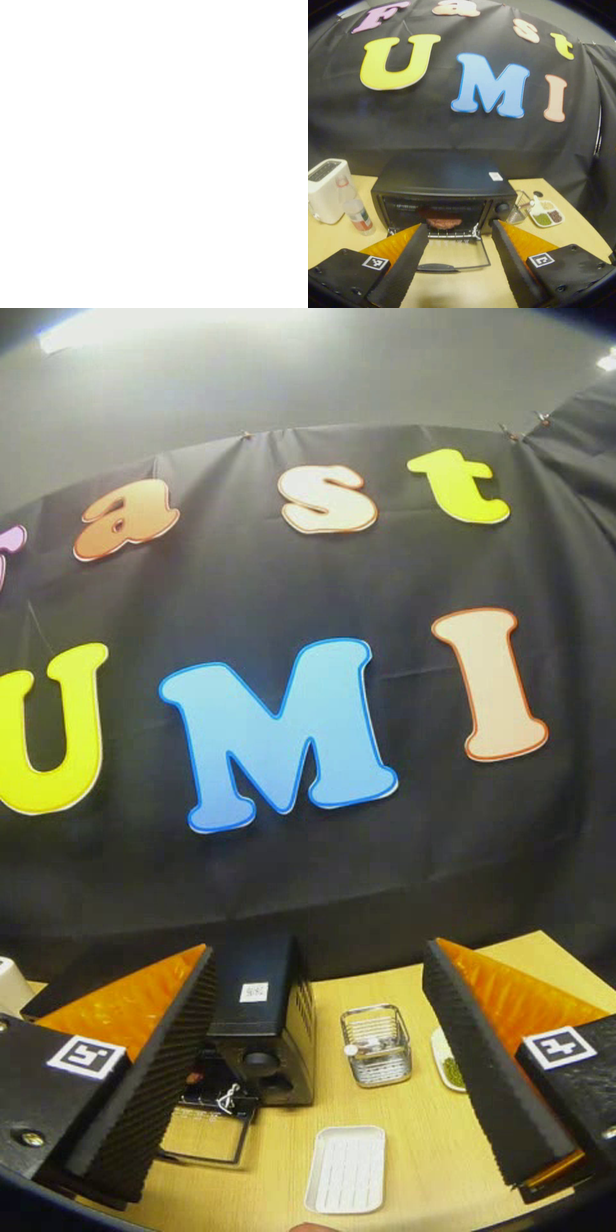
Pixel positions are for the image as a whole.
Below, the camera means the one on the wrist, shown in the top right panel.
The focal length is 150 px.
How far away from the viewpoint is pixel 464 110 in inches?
23.39

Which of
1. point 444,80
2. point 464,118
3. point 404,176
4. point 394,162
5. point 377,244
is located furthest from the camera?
point 464,118

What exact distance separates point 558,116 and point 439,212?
815mm

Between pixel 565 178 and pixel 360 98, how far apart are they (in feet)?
3.864

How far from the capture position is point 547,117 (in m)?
0.673

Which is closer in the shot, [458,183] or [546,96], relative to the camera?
[458,183]

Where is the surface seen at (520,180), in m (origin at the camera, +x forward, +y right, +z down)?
(0.740, 0.321, 0.159)

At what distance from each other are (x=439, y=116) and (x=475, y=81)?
9.04 inches

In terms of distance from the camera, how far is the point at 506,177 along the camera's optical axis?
30.22 inches

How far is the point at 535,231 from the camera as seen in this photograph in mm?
381

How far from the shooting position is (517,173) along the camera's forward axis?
769 mm

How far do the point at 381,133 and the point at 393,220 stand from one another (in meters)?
0.408

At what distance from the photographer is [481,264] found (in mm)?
270

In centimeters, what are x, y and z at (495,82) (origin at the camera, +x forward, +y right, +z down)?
(56.0, 15.0, -35.7)

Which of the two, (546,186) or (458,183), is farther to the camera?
(546,186)

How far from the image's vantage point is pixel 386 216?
317 millimetres

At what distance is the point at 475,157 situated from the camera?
0.529 meters
